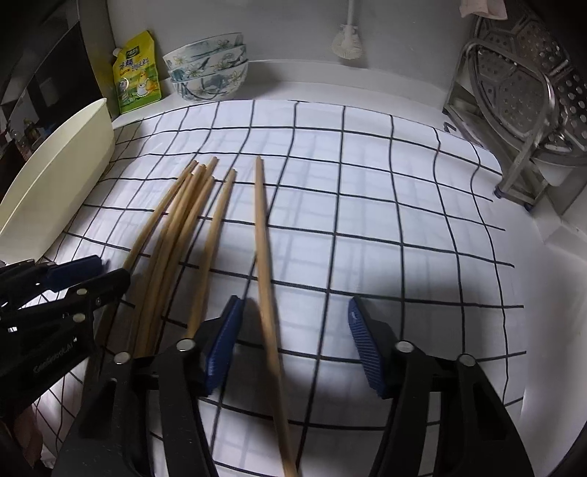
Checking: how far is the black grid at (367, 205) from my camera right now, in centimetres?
Somewhere near 16 cm.

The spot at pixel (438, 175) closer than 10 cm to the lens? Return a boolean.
false

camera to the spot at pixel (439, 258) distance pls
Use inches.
The camera is 5 in from the spot at pixel (439, 258).

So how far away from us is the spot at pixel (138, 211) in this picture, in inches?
It's about 6 in away.

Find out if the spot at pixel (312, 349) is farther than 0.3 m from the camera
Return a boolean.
false

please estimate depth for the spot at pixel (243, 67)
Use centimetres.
23 cm.

